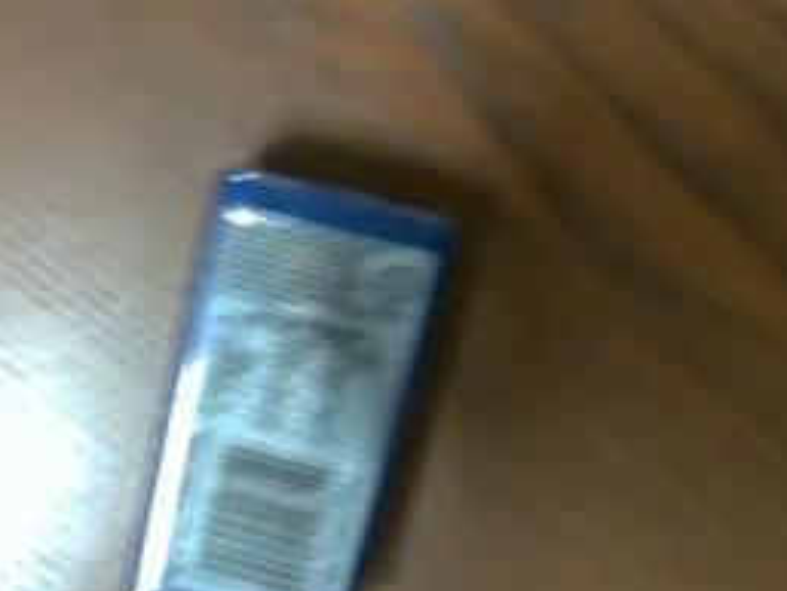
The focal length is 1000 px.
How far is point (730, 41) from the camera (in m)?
0.169
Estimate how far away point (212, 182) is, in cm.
18.4
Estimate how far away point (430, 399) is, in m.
0.185
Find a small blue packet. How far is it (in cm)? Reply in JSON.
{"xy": [323, 261], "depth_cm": 16.1}
